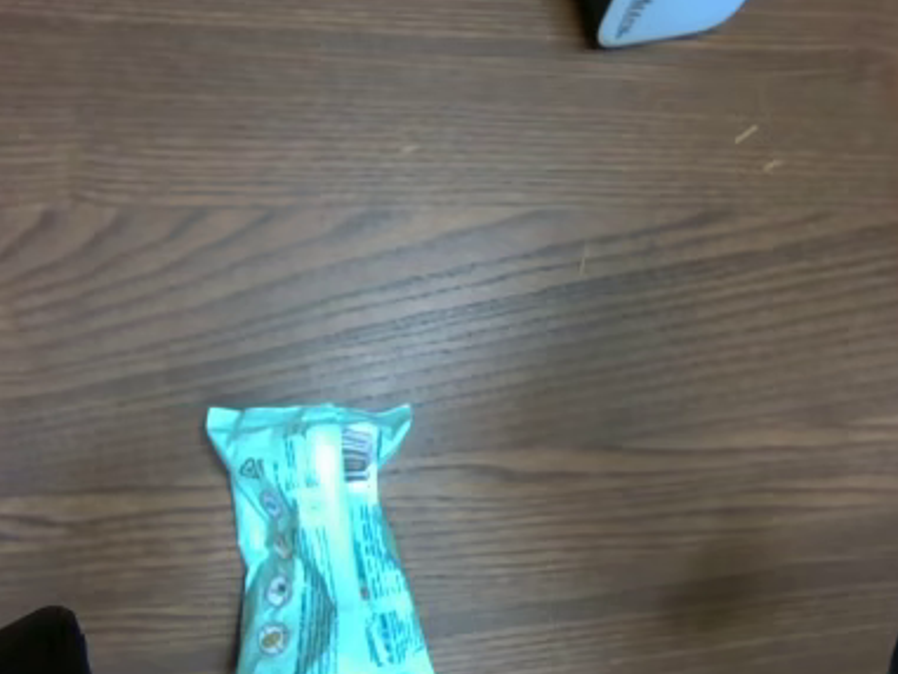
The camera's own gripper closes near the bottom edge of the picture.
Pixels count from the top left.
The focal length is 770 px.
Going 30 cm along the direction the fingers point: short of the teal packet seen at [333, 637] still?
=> No.
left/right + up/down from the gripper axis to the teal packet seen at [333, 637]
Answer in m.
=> 0.056 m left, 0.154 m down.
